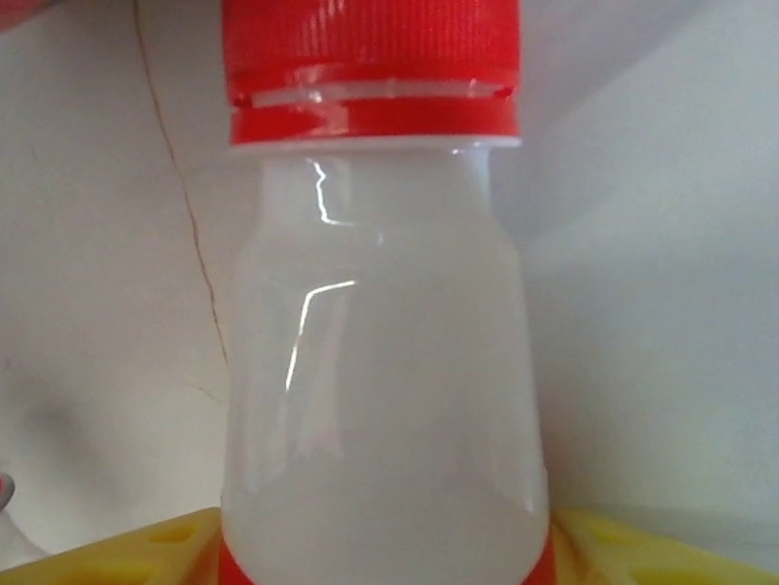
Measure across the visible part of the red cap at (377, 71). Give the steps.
Real span ≈ 3.4 cm
Endpoints: (226, 71), (519, 71)
Span in the image = 519 − 226 = 293 px
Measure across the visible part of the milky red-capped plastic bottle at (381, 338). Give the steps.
Real span ≈ 4.0 cm
Endpoints: (231, 338), (527, 338)
Span in the image = 527 − 231 = 296 px
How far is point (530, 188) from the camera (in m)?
0.076
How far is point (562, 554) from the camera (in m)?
0.080
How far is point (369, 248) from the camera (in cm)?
6.3
